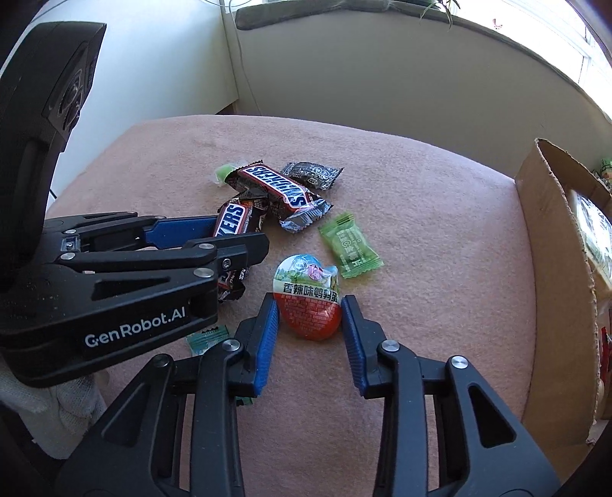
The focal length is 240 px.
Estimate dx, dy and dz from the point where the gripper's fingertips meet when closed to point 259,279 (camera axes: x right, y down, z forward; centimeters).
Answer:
(-3.0, -1.4, 1.0)

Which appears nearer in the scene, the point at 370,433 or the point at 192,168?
the point at 370,433

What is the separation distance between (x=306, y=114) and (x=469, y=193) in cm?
57.6

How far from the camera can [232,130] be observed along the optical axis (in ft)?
0.828

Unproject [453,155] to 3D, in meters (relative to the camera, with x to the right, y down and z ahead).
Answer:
(0.151, -0.089, 0.199)

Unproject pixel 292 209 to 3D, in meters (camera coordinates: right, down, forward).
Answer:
(-0.010, -0.020, 0.148)

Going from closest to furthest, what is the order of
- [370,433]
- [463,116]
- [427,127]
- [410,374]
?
[410,374] < [370,433] < [463,116] < [427,127]

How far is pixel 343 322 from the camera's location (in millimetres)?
109

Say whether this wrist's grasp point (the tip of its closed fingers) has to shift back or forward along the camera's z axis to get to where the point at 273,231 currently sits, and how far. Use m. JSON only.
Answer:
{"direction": "forward", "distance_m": 0.030}

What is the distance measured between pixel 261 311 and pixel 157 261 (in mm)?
50

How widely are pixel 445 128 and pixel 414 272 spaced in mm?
550

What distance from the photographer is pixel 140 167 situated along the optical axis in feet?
0.768

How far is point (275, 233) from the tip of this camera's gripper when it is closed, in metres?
0.055

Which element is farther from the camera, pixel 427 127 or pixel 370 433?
pixel 427 127

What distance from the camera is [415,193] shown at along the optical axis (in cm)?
16.9

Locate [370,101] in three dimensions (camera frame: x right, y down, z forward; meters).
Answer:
(0.162, -0.361, 0.517)

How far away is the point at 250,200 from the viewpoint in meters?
0.152

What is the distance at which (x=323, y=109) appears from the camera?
0.584 m

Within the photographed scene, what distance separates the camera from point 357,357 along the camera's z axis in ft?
0.256

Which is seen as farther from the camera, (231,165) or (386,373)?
(231,165)

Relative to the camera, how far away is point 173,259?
0.077 meters

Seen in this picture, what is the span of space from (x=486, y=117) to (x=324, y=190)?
1.837 feet

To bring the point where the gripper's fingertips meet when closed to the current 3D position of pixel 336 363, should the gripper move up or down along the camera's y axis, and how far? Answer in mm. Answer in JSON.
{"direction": "down", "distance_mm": 24}

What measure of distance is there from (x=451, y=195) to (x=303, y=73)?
555 millimetres

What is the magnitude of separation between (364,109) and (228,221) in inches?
21.95

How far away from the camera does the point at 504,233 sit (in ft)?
0.462

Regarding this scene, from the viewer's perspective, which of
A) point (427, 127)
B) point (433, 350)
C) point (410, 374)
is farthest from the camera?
point (427, 127)
